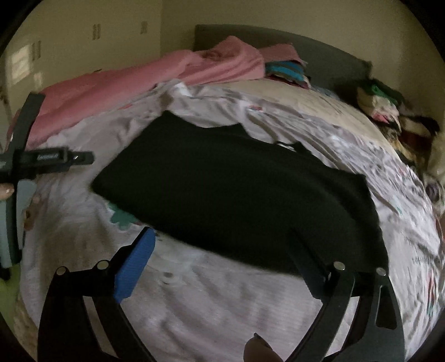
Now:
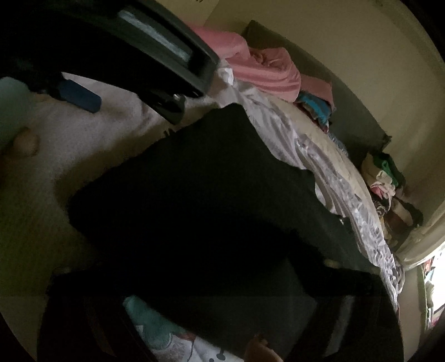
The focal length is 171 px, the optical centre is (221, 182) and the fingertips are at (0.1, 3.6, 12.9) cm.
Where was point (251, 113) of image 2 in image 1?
[193, 108]
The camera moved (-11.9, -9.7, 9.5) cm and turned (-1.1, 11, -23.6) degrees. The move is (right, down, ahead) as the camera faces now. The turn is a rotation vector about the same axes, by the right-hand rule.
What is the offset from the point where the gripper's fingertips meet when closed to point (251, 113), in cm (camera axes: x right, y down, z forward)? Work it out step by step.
In image 1: (193, 108)
Lens distortion: small
Without the rotation = (193, 108) rotated by (1.1, -11, 23.6) degrees = (193, 90)
Disparity in x = 193 - 251 = -58 px
Pixels from centre = 193 - 221 = -28 px
Depth = (focal length · move right - pixels from centre · move ahead) / disparity = (171 · (-11.9) - (-28) · 9.5) / (-58) = (-2034.9 - (-266)) / (-58) = -1768.9 / (-58) = 30.5 cm
Right of the camera ≈ 5.8 cm
Down from the camera ≈ -13.3 cm
From the fingertips = (right, down, depth) - fingertips = (5.8, -13.3, 30.5) - (0.1, 3.6, 12.9) = (5.7, -16.9, 17.6) cm
If I closed now, would that point be between the fingertips? no
